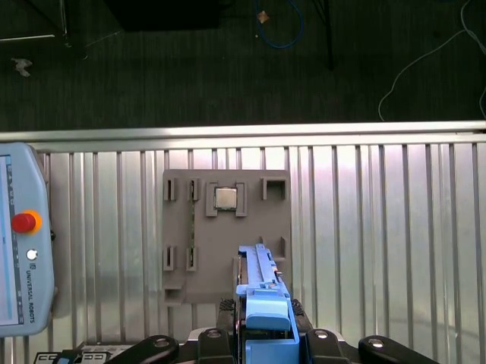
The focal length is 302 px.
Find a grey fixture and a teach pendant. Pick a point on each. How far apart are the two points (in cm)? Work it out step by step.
Grey fixture: at (221, 251), depth ≈ 48.5 cm
Teach pendant: at (19, 243), depth ≈ 45.1 cm
Difference across the image ≈ 30.6 cm
Depth difference = 48.5 − 45.1 = 3.4 cm
Distance = √(difference across the image² + depth difference²) = √(30.6² + 3.4²) = 30.8 cm
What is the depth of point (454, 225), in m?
0.500
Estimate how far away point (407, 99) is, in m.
1.350
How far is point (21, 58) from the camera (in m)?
1.325
